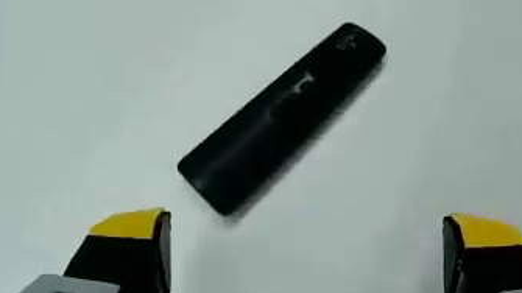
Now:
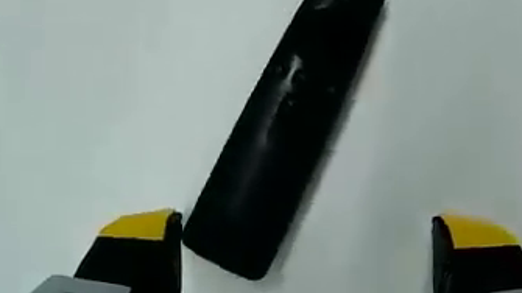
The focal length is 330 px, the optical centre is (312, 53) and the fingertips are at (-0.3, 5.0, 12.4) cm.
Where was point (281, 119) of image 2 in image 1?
[284, 106]
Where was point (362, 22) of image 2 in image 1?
[361, 63]
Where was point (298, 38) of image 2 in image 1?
[313, 61]
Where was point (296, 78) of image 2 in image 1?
[303, 86]
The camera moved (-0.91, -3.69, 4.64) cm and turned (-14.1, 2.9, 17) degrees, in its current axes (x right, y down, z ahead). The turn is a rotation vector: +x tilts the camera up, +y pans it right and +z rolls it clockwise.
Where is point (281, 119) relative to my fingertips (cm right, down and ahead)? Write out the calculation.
In image 1: (284, 106)
Lens distortion: small
With the camera's turn undone = (284, 106) rotated by (14.1, -2.9, -17) degrees = (272, 34)
Shift in y = 34 - 119 = -85 px
Pixels from centre = 34 - 53 = -19 px
Depth = (focal length * move down - pixels from centre * move ahead) / shift = (330 * (-3.69) - (-19) * 4.64) / (-85) = (-1217.7 - (-88.16)) / (-85) = -1129.54 / (-85) = 13.3 cm
Right of the camera = (x - centre x) * depth / focal length = (281 - 312) * 13.3 / 330 = -1.2 cm
Down from the camera = (y - centre y) * depth / focal length = (119 - 53) * 13.3 / 330 = 2.7 cm
Offset = (right, down, depth) - fingertips = (-1.2, 2.7, 13.3) - (-0.3, 5.0, 12.4) = (-0.9, -2.3, 0.9) cm
Between the fingers? no
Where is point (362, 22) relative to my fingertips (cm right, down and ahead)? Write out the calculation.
In image 1: (361, 63)
Lens distortion: small
With the camera's turn undone = (361, 63) rotated by (14.1, -2.9, -17) degrees = (334, -31)
Shift in y = -31 - 22 = -53 px
Pixels from centre = -31 - 53 = -84 px
Depth = (focal length * move down - pixels from centre * move ahead) / shift = (330 * (-3.69) - (-84) * 4.64) / (-53) = (-1217.7 - (-389.76)) / (-53) = -827.94 / (-53) = 15.6 cm
Right of the camera = (x - centre x) * depth / focal length = (362 - 312) * 15.6 / 330 = 2.4 cm
Down from the camera = (y - centre y) * depth / focal length = (22 - 53) * 15.6 / 330 = -1.5 cm
Offset = (right, down, depth) - fingertips = (2.4, -1.5, 15.6) - (-0.3, 5.0, 12.4) = (2.7, -6.5, 3.2) cm
Between the fingers? no
